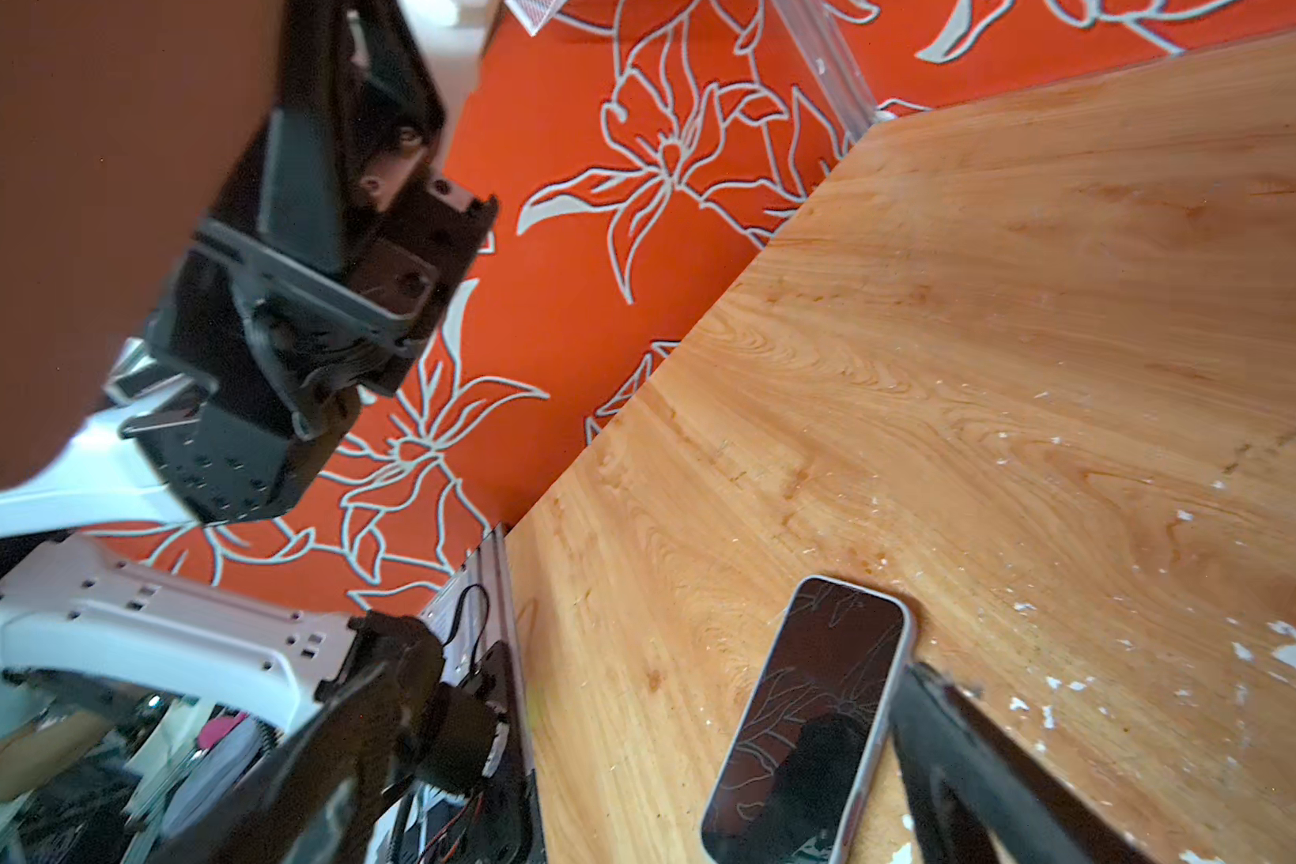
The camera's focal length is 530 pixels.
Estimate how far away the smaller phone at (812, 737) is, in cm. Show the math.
Real size ≈ 7.3 cm
Opposite edges: (744, 713), (876, 759)
Size in the image = sqrt((876 - 744)^2 + (759 - 713)^2) = 140 px
Distance = focal length * real size / size in the image = 530 * 7.3 / 140 = 27.6 cm
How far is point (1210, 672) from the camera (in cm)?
19.9
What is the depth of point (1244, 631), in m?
0.200
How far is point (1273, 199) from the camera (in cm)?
29.2
